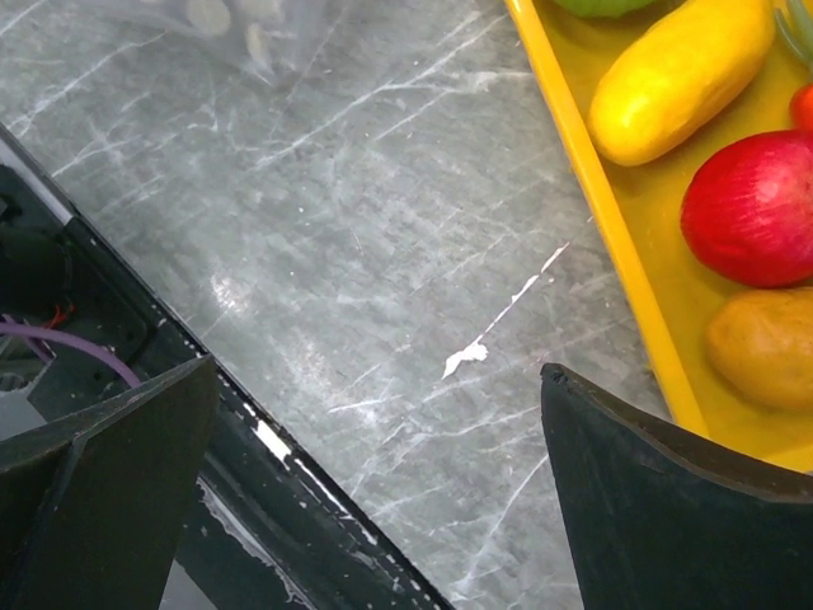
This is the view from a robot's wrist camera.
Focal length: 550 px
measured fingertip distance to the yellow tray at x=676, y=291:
24.4 centimetres
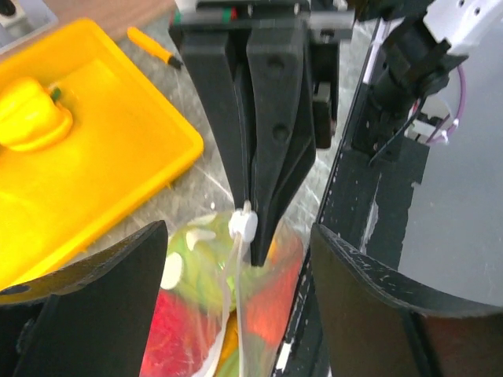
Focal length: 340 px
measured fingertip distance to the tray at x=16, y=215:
38.8 centimetres
